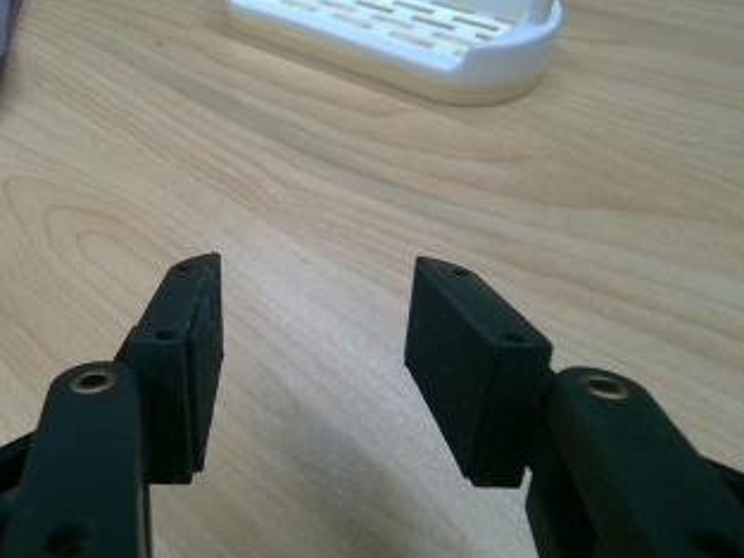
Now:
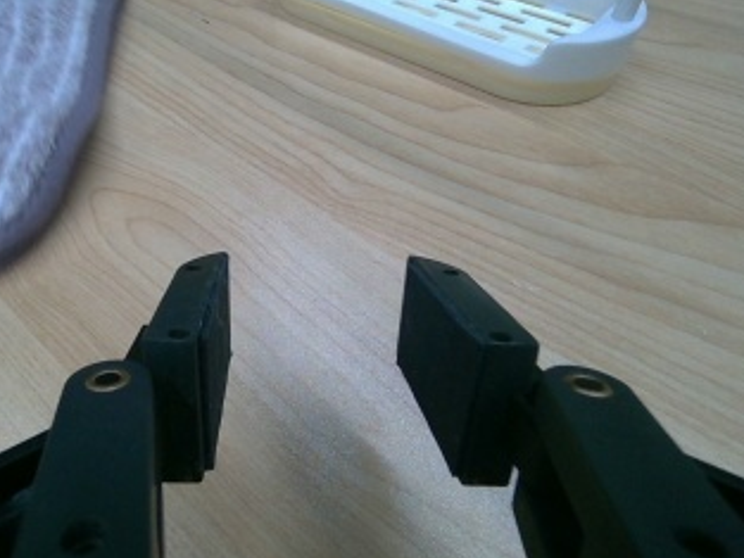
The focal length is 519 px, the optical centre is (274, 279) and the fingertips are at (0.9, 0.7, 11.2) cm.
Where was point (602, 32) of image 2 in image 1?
[520, 35]
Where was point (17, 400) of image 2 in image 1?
out of view
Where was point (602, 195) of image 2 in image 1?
[521, 188]
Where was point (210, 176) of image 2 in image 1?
[155, 190]
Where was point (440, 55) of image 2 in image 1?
[376, 64]
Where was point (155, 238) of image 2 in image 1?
[102, 250]
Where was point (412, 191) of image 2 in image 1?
[343, 193]
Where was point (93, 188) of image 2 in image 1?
[46, 206]
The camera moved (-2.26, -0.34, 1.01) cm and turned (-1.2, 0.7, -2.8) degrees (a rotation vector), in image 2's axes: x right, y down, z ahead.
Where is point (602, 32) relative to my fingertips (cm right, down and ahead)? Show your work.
In image 1: (520, 35)
Lens distortion: small
Corrected for the turn = (520, 35) rotated by (1.2, -0.7, 2.8) degrees = (527, 35)
Disparity in x = 527 - 602 = -75 px
Pixels from centre = 527 - 274 = 253 px
Depth = (focal length * move right - pixels from centre * move ahead) / disparity = (519 * (-2.26) - 253 * 1.01) / (-75) = (-1172.94 - 255.53) / (-75) = -1428.47 / (-75) = 19.0 cm
Right of the camera: about 12.1 cm
Down from the camera: about -9.2 cm
From the fingertips = (right, down, depth) - fingertips = (12.1, -9.2, 19.0) - (0.9, 0.7, 11.2) = (11.2, -9.9, 7.8) cm
Would closing now pinch that exact spot? no
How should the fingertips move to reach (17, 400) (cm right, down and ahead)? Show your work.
In image 1: out of view, so can't triangulate
Estimated depth: about 13.6 cm
Right of the camera = (x - centre x) * depth / focal length = (17 - 274) * 13.6 / 519 = -6.7 cm
Down from the camera = (y - centre y) * depth / focal length = (400 - 279) * 13.6 / 519 = 3.2 cm
From the fingertips = (right, down, depth) - fingertips = (-6.7, 3.2, 13.6) - (0.9, 0.7, 11.2) = (-7.6, 2.5, 2.4) cm
Would closing now pinch that exact spot? no
